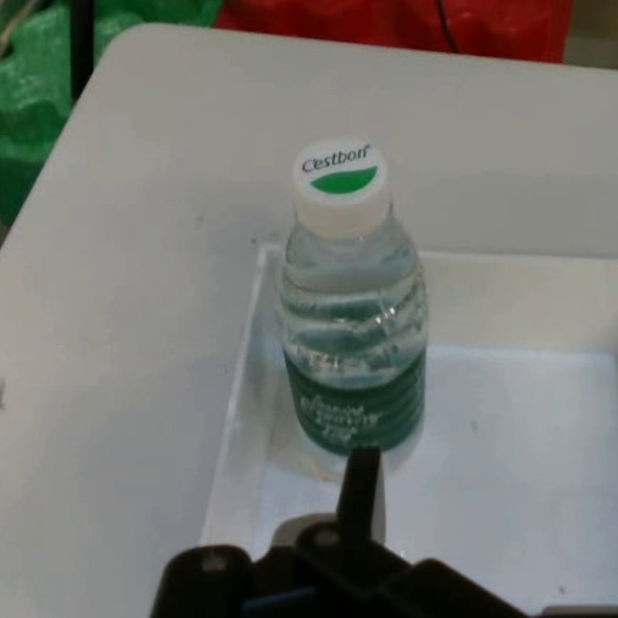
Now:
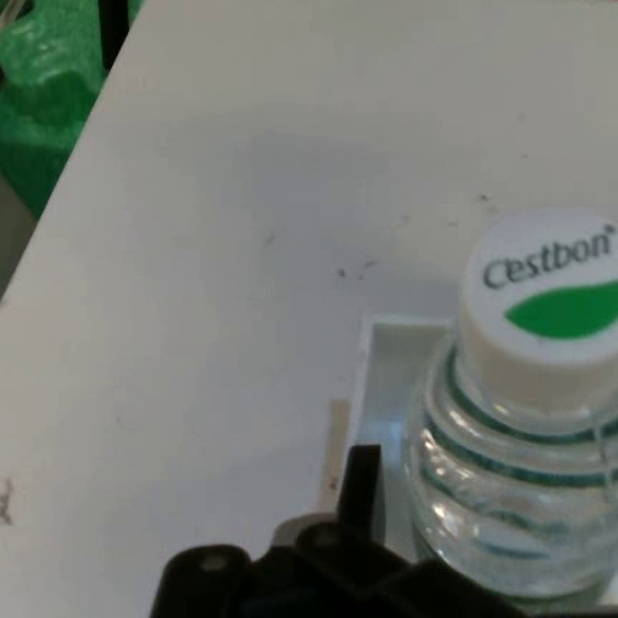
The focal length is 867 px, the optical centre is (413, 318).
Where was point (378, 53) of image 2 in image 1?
[287, 89]
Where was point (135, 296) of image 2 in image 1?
[98, 256]
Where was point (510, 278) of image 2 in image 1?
[315, 167]
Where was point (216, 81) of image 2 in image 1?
[163, 105]
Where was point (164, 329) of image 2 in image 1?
[120, 279]
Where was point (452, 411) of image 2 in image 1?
[295, 254]
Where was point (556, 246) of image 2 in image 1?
[340, 153]
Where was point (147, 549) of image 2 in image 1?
[105, 425]
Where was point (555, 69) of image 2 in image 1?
[417, 103]
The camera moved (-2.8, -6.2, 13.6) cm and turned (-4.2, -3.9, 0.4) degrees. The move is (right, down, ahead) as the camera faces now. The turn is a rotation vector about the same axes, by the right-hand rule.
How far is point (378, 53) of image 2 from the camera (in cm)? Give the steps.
Same point in image 1: (287, 89)
Lens distortion: small
Without the rotation = (287, 89) rotated by (4.2, 3.9, -0.4) degrees = (343, 22)
Shift in x = 343 - 378 = -35 px
Pixels from centre = 343 - 413 = -70 px
Depth = (focal length * move right - pixels from centre * move ahead) / shift = (867 * (-2.8) - (-70) * 13.6) / (-35) = (-2427.6 - (-952)) / (-35) = -1475.6 / (-35) = 42.2 cm
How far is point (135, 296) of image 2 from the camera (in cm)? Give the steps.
Same point in image 1: (98, 256)
Lens distortion: small
Without the rotation = (98, 256) rotated by (4.2, 3.9, -0.4) degrees = (161, 196)
Shift in y = 196 - 296 = -100 px
Pixels from centre = 196 - 318 = -122 px
Depth = (focal length * move down - pixels from centre * move ahead) / shift = (867 * (-6.2) - (-122) * 13.6) / (-100) = (-5375.4 - (-1659.2)) / (-100) = -3716.2 / (-100) = 37.2 cm
